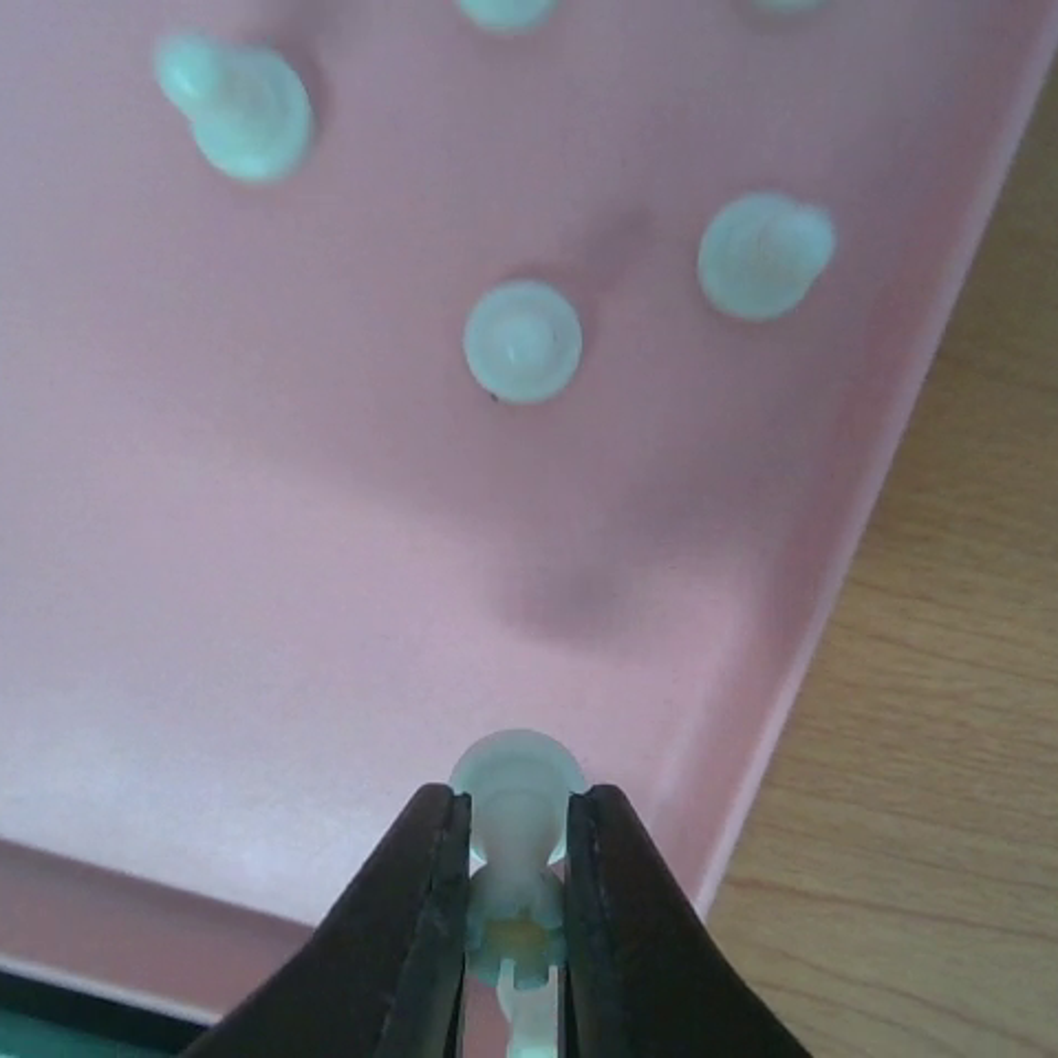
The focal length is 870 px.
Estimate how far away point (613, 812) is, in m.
0.083
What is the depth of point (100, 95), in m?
0.115
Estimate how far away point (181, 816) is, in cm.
13.8
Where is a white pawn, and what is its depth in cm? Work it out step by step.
Position in the image: (241, 98)
Edge pixels: (192, 129), (290, 66)
Size in the image = √((290 - 192)² + (129 - 66)²) = 117 px
True size ≈ 1.5 cm
Depth = focal length · true size / size in the image = 870 · 1.5 / 117 = 11.2 cm
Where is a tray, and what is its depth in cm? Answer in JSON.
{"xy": [188, 549], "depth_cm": 12.9}
